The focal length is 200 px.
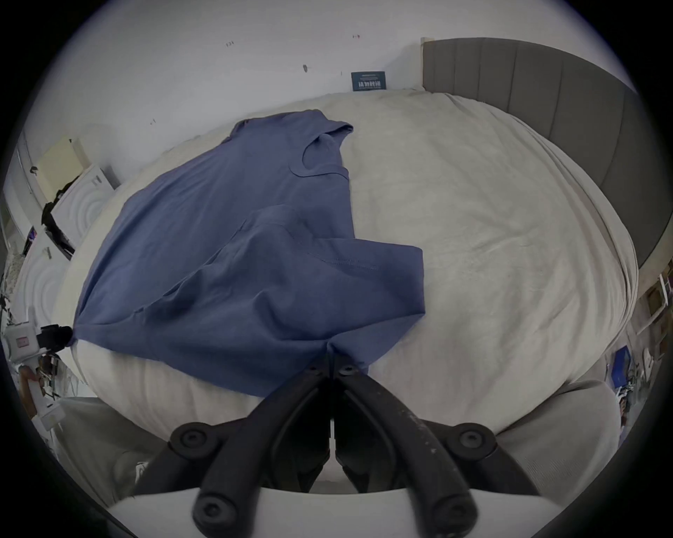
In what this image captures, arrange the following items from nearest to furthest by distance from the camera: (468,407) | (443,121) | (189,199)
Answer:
(468,407), (189,199), (443,121)

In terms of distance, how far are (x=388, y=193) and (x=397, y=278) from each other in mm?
100

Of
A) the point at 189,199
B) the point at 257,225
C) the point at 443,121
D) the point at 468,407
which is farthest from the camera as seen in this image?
the point at 443,121

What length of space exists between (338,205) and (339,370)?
148mm

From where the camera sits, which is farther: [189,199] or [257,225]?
[189,199]

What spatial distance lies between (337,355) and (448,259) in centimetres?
10.9

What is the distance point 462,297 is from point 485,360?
0.048 metres

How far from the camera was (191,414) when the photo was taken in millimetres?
108

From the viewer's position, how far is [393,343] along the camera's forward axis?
4.49 inches

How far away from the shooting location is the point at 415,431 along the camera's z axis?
45 millimetres

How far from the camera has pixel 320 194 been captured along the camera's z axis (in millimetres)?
199

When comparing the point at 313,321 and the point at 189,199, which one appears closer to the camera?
the point at 313,321

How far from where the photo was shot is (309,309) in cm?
13.2

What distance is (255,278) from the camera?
154 mm

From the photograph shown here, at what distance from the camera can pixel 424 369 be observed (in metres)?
0.104

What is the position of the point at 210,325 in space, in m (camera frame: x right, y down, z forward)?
(-0.099, 0.044, 0.132)

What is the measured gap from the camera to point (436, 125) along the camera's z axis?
0.282 meters

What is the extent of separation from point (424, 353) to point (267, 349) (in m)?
0.101

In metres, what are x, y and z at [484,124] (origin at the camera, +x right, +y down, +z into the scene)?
(0.320, -0.316, 0.273)

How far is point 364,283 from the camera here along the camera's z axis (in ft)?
0.454

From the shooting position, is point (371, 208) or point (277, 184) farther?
point (277, 184)

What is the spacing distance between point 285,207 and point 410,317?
145 millimetres

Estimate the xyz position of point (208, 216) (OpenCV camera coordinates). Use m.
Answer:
(-0.162, -0.066, 0.211)
